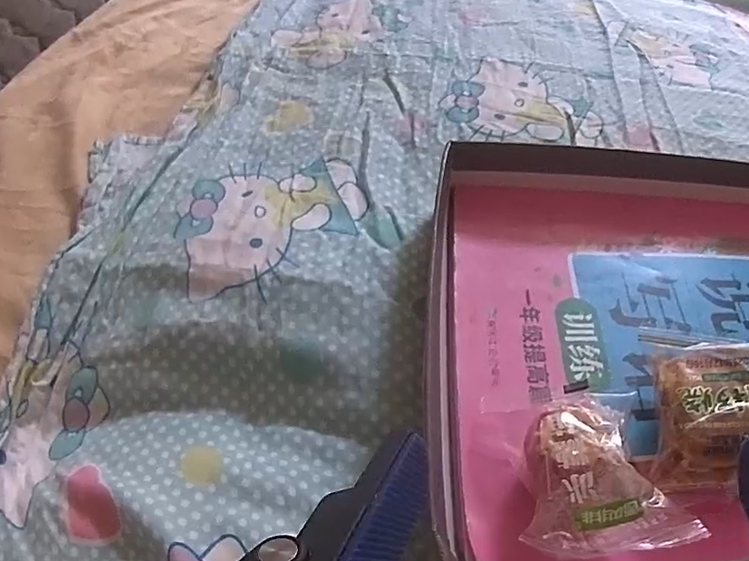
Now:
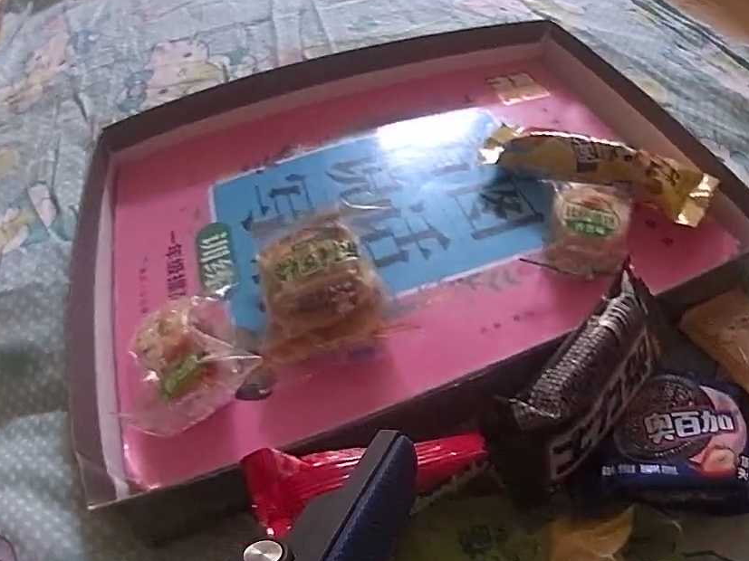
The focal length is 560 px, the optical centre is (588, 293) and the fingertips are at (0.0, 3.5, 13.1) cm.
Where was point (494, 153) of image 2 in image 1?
out of view
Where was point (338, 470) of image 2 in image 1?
out of view
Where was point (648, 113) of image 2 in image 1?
out of view
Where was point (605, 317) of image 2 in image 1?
out of view
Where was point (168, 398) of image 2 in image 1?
[591, 520]
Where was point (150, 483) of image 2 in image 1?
out of view
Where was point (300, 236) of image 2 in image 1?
[708, 366]
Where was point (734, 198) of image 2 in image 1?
out of view
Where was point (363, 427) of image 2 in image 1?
out of view
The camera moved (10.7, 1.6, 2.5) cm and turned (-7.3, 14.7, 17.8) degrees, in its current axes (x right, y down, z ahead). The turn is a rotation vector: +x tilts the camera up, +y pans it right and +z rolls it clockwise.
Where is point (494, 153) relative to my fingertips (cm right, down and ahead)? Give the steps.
In image 1: out of view, so can't triangulate
Depth ≈ 27.3 cm
Right of the camera ≈ -4.8 cm
Down from the camera ≈ -7.1 cm
From the fingertips = (right, down, depth) − fingertips = (-4.8, -7.1, 27.3) − (0.0, 3.5, 13.1) = (-4.8, -10.6, 14.2) cm
If I closed now, would that point be between the fingertips? no
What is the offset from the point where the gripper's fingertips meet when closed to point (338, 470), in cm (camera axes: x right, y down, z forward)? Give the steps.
In image 1: out of view, so can't triangulate
Depth ≈ 14.0 cm
Right of the camera ≈ -7.0 cm
Down from the camera ≈ 4.9 cm
From the fingertips = (right, down, depth) − fingertips = (-7.0, 4.9, 14.0) − (0.0, 3.5, 13.1) = (-7.0, 1.4, 0.9) cm
If I closed now, would that point be between the fingertips? no
